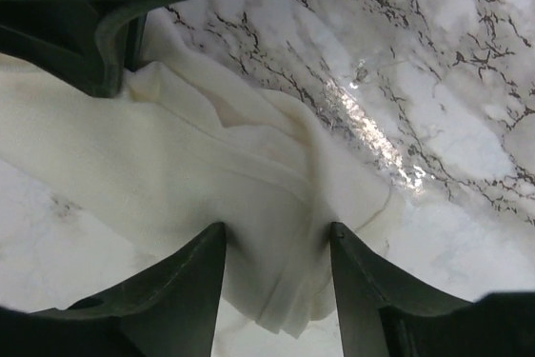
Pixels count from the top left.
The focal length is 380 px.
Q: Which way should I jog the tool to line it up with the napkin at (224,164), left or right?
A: Left, no doubt.
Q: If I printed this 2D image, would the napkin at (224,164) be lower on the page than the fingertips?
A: No.
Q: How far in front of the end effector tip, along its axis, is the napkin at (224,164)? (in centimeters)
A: 1.6 centimeters forward.
